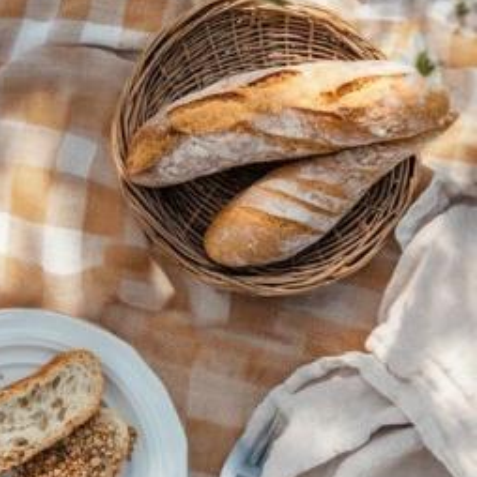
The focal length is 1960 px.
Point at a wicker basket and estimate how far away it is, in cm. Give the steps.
Location: (201, 200)
Edges: (201, 8), (303, 290)
Size in pixels = √((303 − 201)² + (290 − 8)²) = 300 px
True size ≈ 24.4 cm
Depth = focal length × true size / size in pixels = 1960 × 24.4 / 300 = 159.4 cm
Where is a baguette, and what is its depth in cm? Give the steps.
Location: (284, 117)
Edges: (130, 151), (438, 87)
Size in pixels = √((438 − 130)² + (151 − 87)²) = 315 px
True size ≈ 24.4 cm
Depth = focal length × true size / size in pixels = 1960 × 24.4 / 315 = 151.8 cm
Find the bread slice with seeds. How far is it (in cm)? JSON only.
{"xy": [23, 417], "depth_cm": 157.9}
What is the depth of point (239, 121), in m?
1.523
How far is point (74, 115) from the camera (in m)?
1.640
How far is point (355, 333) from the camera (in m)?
1.609
